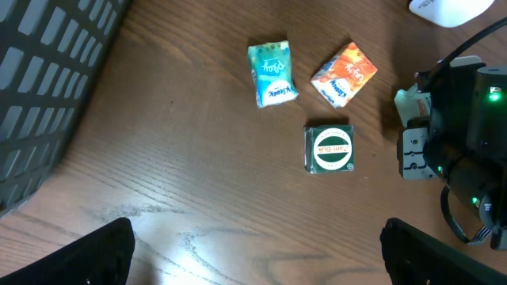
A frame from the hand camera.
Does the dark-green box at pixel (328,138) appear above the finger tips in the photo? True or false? True.
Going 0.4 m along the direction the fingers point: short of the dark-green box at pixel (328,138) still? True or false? false
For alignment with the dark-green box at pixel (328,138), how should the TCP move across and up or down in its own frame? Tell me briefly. Shift 0.096 m to the right and 0.073 m down.
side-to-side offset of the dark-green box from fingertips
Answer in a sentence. Compared with the fingertips, the dark-green box sits off to the side by 0.096 m to the right.
